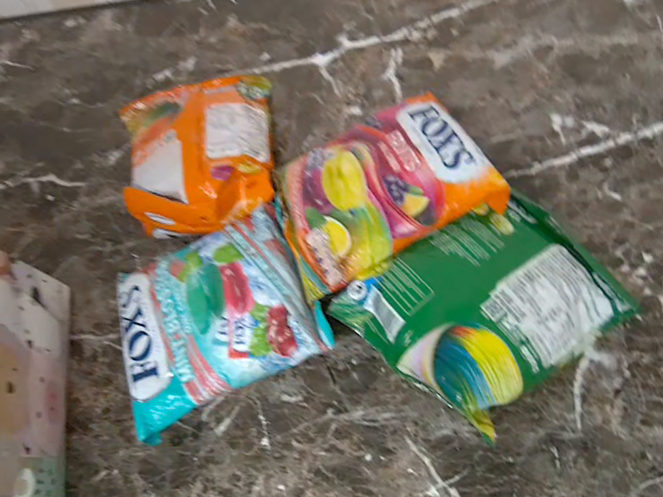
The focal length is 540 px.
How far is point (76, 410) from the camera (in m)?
0.408
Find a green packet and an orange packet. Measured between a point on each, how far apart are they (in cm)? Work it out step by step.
Green packet: at (492, 301), depth ≈ 32.7 cm
Orange packet: at (199, 128), depth ≈ 42.1 cm
Difference across the image ≈ 24.8 cm
Depth difference = 42.1 - 32.7 = 9.4 cm
Total distance = sqrt(difference across the image^2 + depth difference^2) = sqrt(24.8^2 + 9.4^2) = 26.5 cm
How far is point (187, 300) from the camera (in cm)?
37.5
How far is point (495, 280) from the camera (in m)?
0.333
